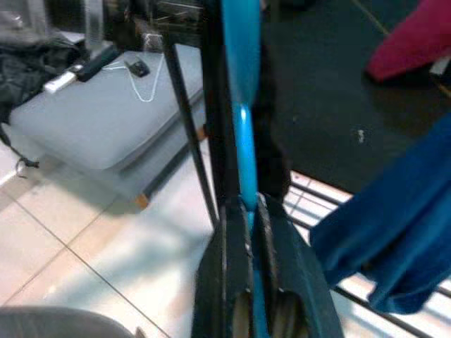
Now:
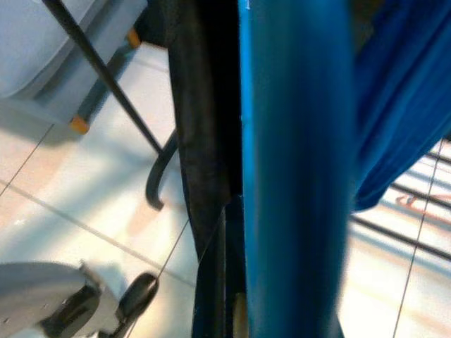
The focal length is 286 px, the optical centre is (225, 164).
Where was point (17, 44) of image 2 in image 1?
[122, 129]
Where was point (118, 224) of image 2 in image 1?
[159, 303]
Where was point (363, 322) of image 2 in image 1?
out of view
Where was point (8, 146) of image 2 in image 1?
[75, 210]
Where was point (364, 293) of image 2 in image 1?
out of view
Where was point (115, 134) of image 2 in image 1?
[171, 213]
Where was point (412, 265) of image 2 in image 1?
out of view
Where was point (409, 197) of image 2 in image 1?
out of view
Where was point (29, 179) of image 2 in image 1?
[85, 243]
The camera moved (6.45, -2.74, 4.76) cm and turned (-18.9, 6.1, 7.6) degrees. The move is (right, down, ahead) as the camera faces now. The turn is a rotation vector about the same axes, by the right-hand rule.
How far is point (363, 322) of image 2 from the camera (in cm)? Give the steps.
Match in image 1: out of view, so can't triangulate
Estimated depth: about 62.4 cm
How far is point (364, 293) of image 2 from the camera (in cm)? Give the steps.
Match in image 1: out of view, so can't triangulate
Estimated depth: about 64.5 cm
